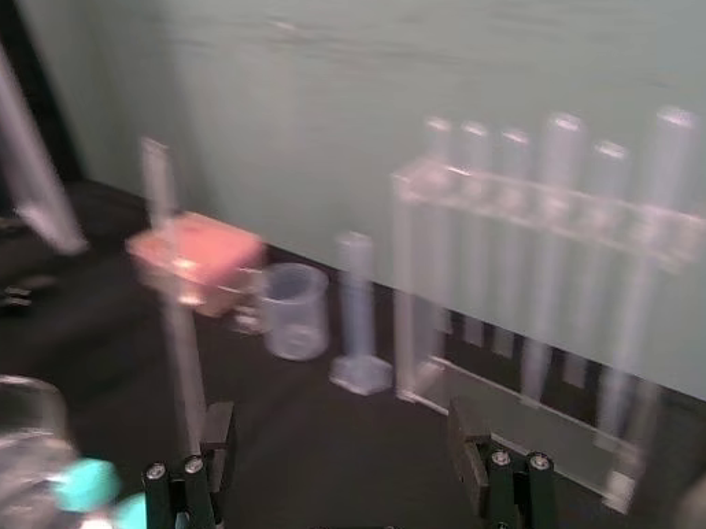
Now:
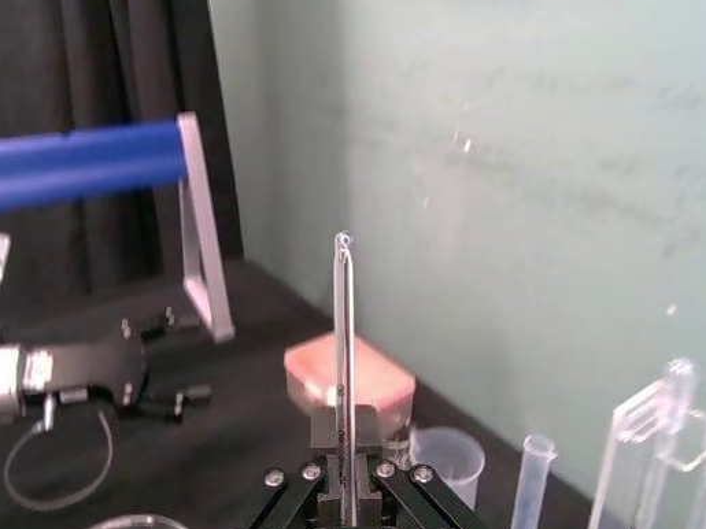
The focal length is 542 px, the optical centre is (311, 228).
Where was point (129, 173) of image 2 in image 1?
out of view
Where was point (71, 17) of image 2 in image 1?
out of view
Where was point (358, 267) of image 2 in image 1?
[210, 175]
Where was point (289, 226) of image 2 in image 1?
[135, 151]
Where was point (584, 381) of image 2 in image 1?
[420, 224]
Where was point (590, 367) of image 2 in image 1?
[422, 211]
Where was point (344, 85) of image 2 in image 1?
out of view
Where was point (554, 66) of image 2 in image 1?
out of view
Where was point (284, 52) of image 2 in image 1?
out of view
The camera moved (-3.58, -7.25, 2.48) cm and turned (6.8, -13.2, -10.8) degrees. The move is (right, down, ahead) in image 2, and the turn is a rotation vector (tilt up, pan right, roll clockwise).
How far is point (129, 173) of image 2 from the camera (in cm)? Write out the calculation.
Same point in image 1: out of view, so can't triangulate
Depth by eye: about 62.8 cm
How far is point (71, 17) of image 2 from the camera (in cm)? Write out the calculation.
Same point in image 1: out of view, so can't triangulate
Depth by eye: about 102.2 cm
